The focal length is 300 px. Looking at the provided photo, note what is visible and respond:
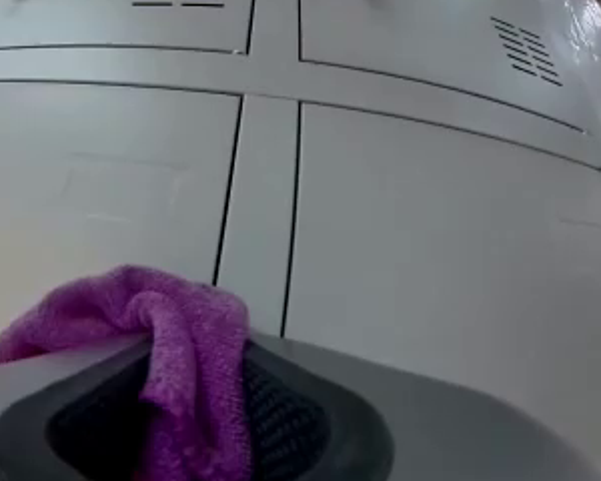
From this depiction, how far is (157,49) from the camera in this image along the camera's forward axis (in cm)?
14.0

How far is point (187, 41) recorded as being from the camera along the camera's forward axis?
0.145m

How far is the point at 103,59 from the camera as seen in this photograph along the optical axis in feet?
0.427

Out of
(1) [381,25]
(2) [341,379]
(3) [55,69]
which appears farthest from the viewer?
(1) [381,25]

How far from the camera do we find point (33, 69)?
4.62 inches

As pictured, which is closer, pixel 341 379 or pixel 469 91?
pixel 341 379

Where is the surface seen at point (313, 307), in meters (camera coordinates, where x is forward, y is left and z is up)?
(0.136, -0.006, -0.029)

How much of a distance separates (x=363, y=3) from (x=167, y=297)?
228mm

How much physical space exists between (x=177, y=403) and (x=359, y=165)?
129 millimetres

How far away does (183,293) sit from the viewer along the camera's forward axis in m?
0.103

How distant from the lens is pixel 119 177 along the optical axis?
0.404 feet

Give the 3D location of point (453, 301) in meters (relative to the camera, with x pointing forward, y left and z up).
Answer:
(0.153, -0.075, -0.031)

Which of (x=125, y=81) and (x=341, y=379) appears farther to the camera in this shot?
(x=125, y=81)

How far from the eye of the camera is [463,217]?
163 millimetres

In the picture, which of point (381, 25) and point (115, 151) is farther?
point (381, 25)

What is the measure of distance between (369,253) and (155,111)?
12.7 cm

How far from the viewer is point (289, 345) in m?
0.101

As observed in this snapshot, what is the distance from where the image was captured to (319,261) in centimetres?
14.0

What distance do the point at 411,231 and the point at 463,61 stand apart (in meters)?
0.138

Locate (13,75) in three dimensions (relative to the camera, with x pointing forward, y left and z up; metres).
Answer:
(0.113, 0.175, 0.099)

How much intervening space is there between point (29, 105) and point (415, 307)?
0.763ft

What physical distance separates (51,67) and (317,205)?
179mm

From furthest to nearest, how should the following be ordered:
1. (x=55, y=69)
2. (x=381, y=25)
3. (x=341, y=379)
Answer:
(x=381, y=25) > (x=55, y=69) > (x=341, y=379)
